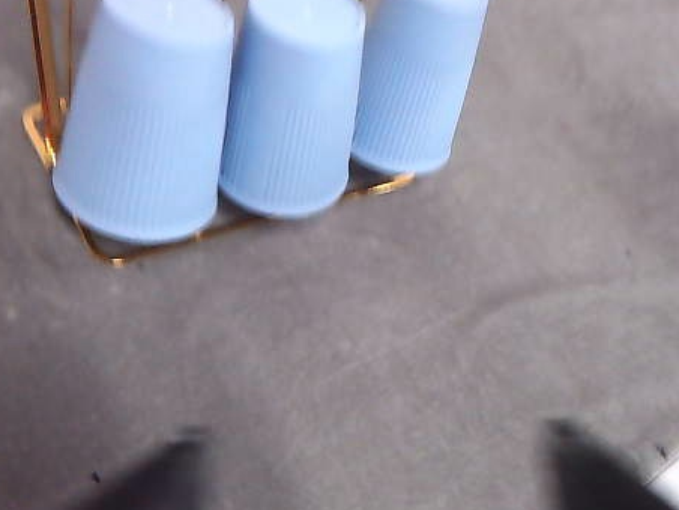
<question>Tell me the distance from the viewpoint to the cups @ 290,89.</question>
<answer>33.5 centimeters.</answer>
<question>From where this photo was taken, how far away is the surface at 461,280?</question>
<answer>45.1 centimeters.</answer>
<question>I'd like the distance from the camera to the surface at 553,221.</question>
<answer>50.7 centimeters.</answer>
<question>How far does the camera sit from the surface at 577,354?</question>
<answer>43.7 centimeters.</answer>
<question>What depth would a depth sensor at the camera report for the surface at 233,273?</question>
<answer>41.0 centimeters.</answer>
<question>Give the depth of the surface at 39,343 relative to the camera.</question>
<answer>35.6 centimeters.</answer>
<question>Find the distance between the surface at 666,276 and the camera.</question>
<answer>50.2 centimeters.</answer>
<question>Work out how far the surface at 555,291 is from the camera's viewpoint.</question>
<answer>46.5 centimeters.</answer>
